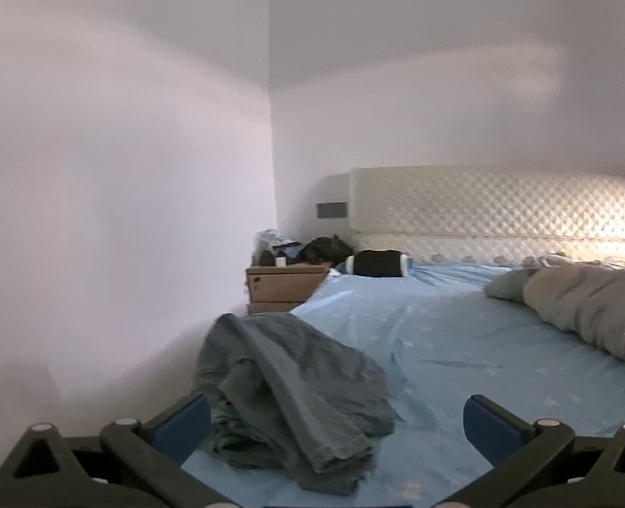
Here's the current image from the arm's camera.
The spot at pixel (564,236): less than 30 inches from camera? no
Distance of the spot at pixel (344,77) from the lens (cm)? 205.1 centimeters
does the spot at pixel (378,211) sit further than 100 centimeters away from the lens yes
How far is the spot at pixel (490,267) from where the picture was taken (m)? 1.766 meters
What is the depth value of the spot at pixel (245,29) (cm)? 186.5 centimeters
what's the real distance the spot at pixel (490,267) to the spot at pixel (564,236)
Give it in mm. 432 millimeters
